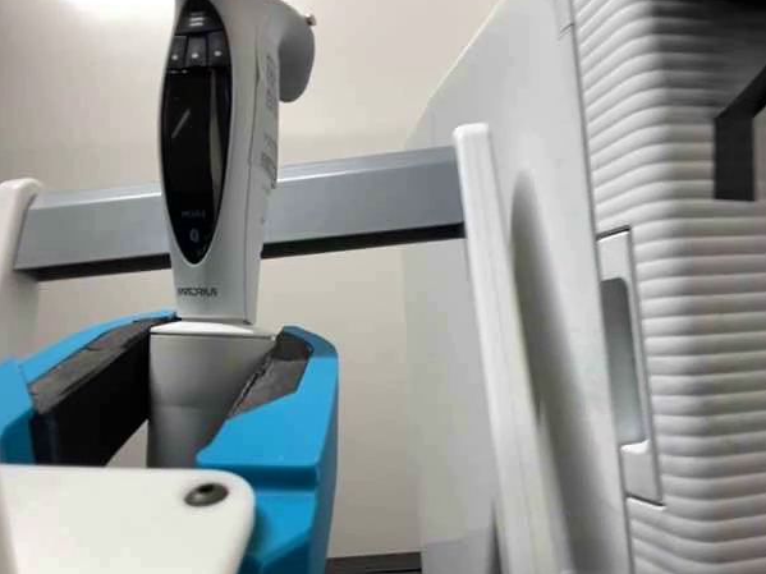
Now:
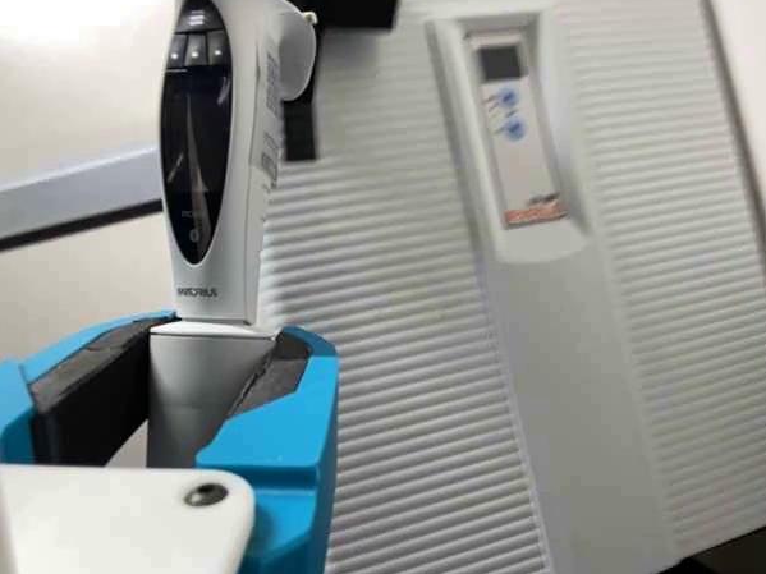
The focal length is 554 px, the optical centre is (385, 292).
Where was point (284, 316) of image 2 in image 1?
[705, 416]
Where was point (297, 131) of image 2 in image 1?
[733, 157]
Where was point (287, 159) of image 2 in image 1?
[716, 194]
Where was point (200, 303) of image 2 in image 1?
moved
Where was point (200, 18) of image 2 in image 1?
moved
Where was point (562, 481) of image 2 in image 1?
out of view
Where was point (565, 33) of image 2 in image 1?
out of view
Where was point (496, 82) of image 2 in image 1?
out of view
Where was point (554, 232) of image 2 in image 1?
out of view
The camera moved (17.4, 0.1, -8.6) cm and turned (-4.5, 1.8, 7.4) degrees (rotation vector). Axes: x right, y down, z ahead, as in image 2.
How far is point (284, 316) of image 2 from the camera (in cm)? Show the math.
In image 1: (705, 416)
Lens distortion: small
Without the rotation = (705, 416) rotated by (4.5, -1.8, -7.4) degrees = (689, 330)
Parallax in x = 689 - 284 = 405 px
Pixels from centre = 689 - 385 = 304 px
Depth = (focal length * move right - pixels from centre * move ahead) / parallax = (554 * 17.4 - 304 * (-8.6)) / 405 = (9639.6 - (-2614.4)) / 405 = 12254 / 405 = 30.3 cm
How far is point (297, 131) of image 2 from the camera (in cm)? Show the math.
In image 1: (733, 157)
Lens distortion: small
Without the rotation = (733, 157) rotated by (4.5, -1.8, -7.4) degrees = (695, 70)
Parallax in x = 695 - 297 = 398 px
Pixels from centre = 695 - 385 = 310 px
Depth = (focal length * move right - pixels from centre * move ahead) / parallax = (554 * 17.4 - 310 * (-8.6)) / 398 = (9639.6 - (-2666)) / 398 = 12305.6 / 398 = 30.9 cm
